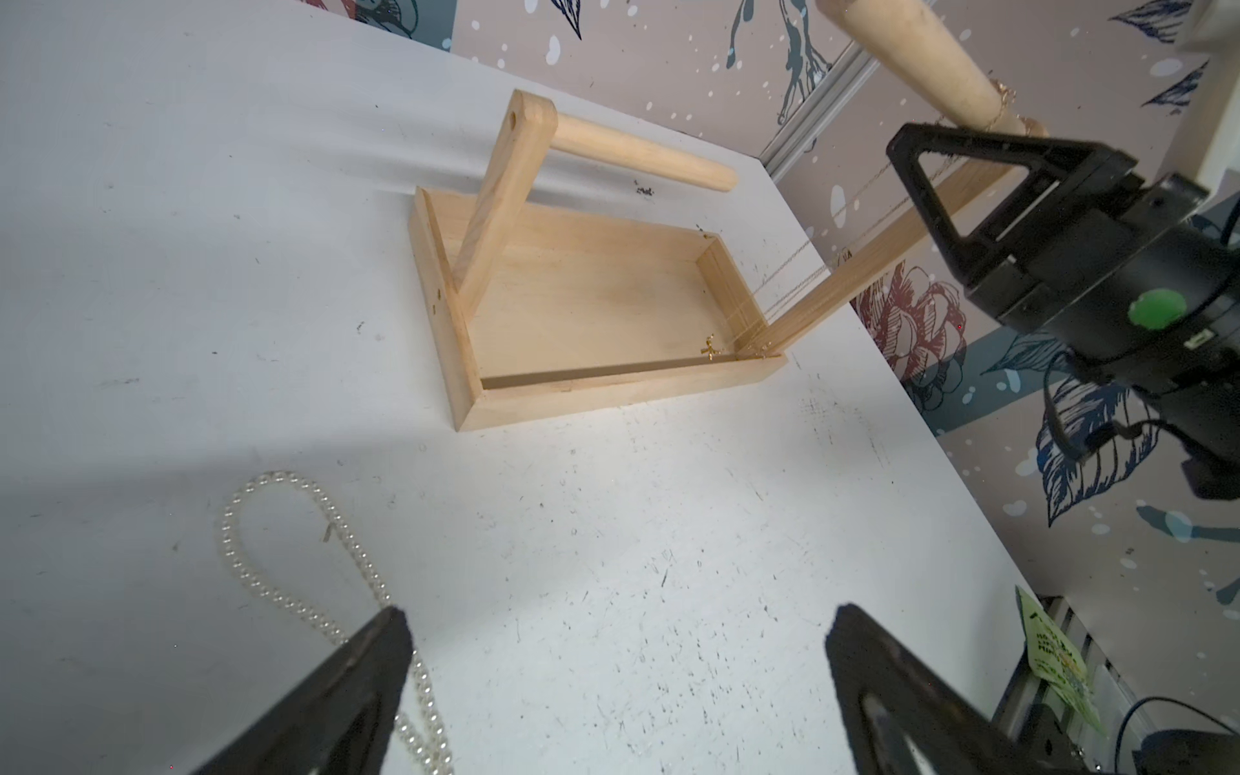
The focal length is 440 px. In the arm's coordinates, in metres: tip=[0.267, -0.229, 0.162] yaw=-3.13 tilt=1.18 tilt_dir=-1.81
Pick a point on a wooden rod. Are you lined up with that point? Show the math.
Wooden rod: at (583, 138)
Where the gripper would land if lowered vertically: (451, 680)
Gap right in the image ≈ -0.017 m (measured parallel to the ground, though from here the point appears right of the landing spot)
Gap up in the image ≈ 0.184 m
Image right, in the arm's axes = (cos(yaw), sin(yaw)) = (cos(-3.13), sin(-3.13)) = (-1.000, -0.012)
Image up, in the arm's axes = (-sin(yaw), cos(yaw)) = (0.012, -1.000)
Move = gap right × image right + gap up × image up = -0.017 × (-1.000, -0.012) + 0.184 × (0.012, -1.000) = (0.019, -0.184) m
New position = tip + move = (0.267, -0.229) + (0.019, -0.184) = (0.286, -0.413) m
Length of the move = √(0.019² + (-0.184)²) = 0.185 m
Lined up (within 0.02 m)? 0.185 ≥ 0.02, so no
